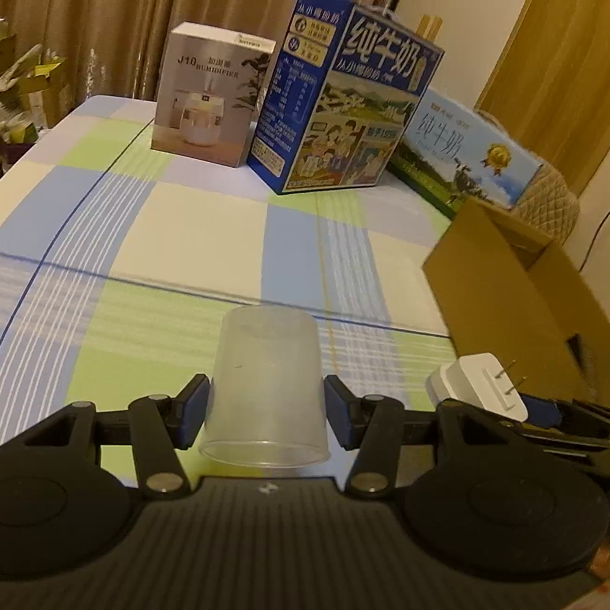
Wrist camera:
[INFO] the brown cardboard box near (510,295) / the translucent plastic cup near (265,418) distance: 30 centimetres.
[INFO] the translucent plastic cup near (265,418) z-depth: 12 centimetres.
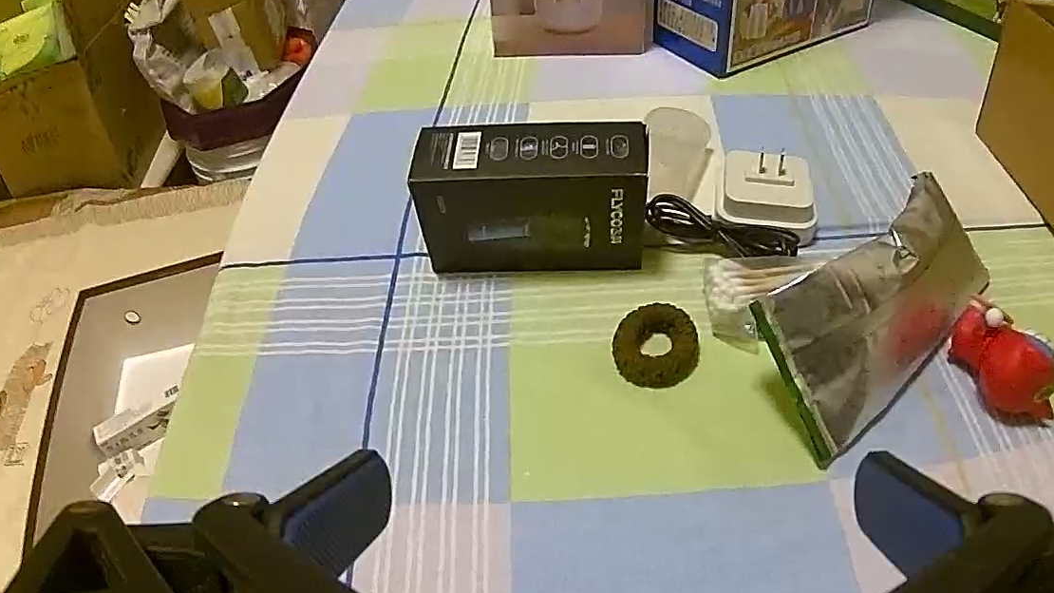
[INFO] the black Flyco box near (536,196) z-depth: 37 centimetres.
